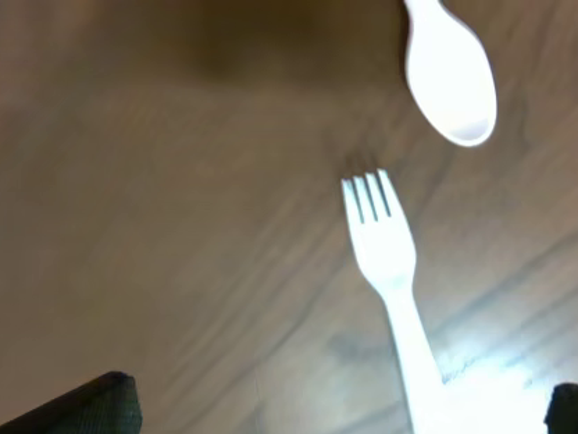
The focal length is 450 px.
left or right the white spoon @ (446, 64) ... Right
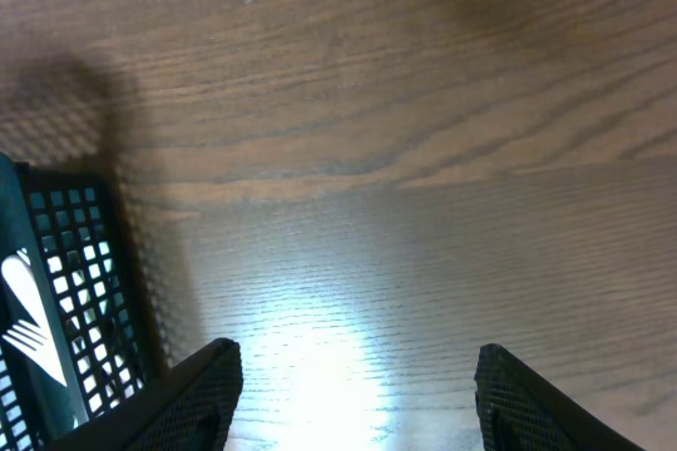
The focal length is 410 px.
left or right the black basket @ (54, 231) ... Left
